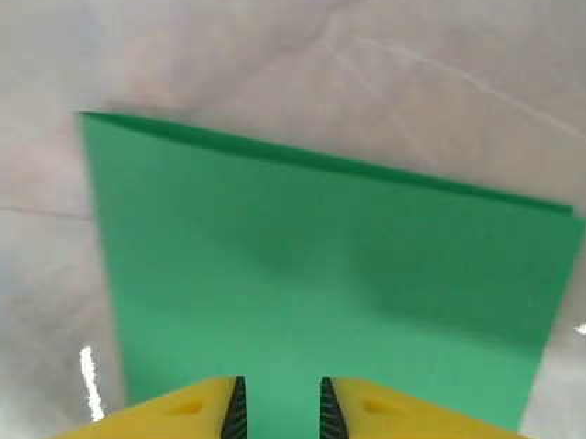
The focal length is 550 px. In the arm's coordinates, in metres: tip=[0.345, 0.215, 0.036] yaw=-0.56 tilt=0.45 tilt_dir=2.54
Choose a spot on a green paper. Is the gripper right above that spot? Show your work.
Green paper: pixel (278, 265)
Going straight down, the gripper lands at: (334, 321)
Error right in the picture ≈ -0.013 m
Error up in the picture ≈ 0.011 m
Picture right, in the arm's axes = (cos(yaw), sin(yaw)) = (cos(-0.56), sin(-0.56)) = (0.847, -0.531)
Picture up, in the arm's axes = (-sin(yaw), cos(yaw)) = (0.531, 0.847)
Move = error right * picture right + error up * picture up = -0.013 * (0.847, -0.531) + 0.011 * (0.531, 0.847) = (-0.005, 0.016) m
Goal = tip + move = (0.345, 0.215) + (-0.005, 0.016) = (0.340, 0.231) m
Length of the move = sqrt((-0.005)^2 + 0.016^2) = 0.017 m
Lined up (within 0.02 m)? 0.017 < 0.02, so yes
